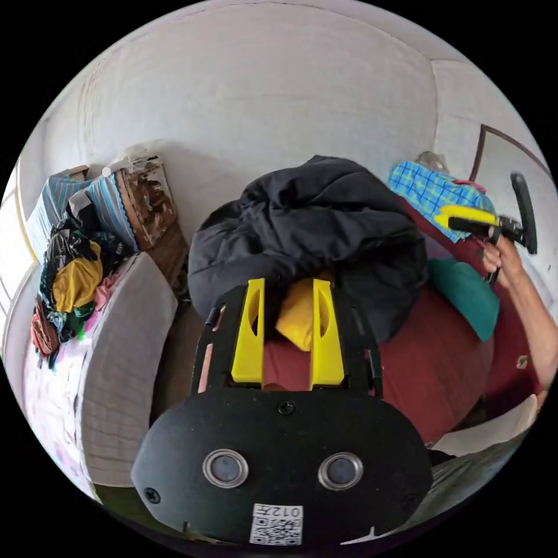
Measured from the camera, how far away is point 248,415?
0.04 m

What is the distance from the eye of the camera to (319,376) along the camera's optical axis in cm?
6.3

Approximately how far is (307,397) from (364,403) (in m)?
0.02

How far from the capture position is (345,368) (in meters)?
0.06

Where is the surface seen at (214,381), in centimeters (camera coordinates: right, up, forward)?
(-2.8, -4.1, 5.9)

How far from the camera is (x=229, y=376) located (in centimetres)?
6.2

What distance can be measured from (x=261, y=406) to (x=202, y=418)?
2.2 centimetres

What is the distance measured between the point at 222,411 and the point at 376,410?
0.183 ft

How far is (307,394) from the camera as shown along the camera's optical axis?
5.0 centimetres

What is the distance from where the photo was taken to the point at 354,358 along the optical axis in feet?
0.22

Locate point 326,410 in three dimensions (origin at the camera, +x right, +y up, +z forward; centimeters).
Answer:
(1.6, -4.3, 4.5)

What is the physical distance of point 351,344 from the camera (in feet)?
0.24

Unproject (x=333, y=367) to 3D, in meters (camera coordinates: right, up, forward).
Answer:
(0.023, -0.037, 0.065)

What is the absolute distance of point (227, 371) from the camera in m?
0.06

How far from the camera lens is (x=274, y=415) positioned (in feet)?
0.14
